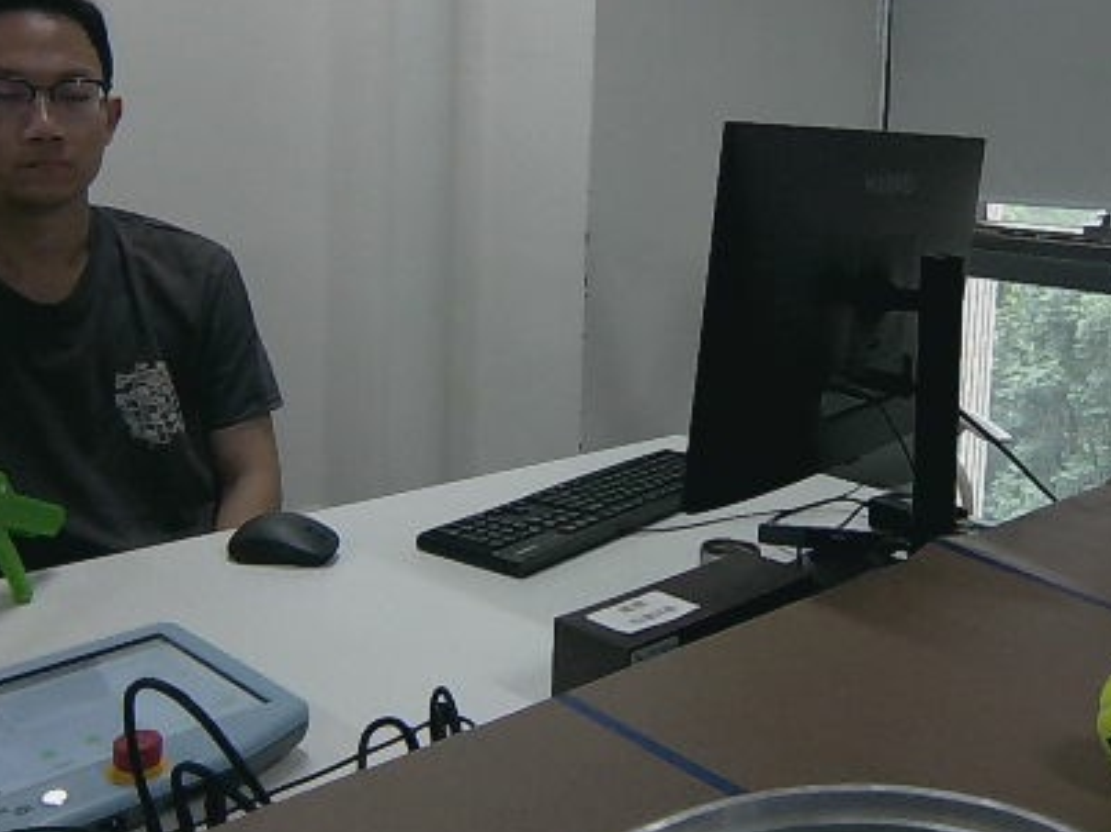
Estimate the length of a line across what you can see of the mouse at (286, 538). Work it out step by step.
True span ~ 10.0 cm
Endpoints: (230, 538), (337, 538)
Apparent span = 337 - 230 = 107 px
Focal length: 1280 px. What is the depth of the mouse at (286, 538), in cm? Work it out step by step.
Depth = focal length * true span / apparent span = 1280 * 10.0 / 107 = 119.6 cm
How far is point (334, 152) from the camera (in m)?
2.65
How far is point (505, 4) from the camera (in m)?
2.46
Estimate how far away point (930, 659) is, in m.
0.83
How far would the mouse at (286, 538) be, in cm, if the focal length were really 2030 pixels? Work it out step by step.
Depth = focal length * true span / apparent span = 2030 * 10.0 / 107 = 189.7 cm
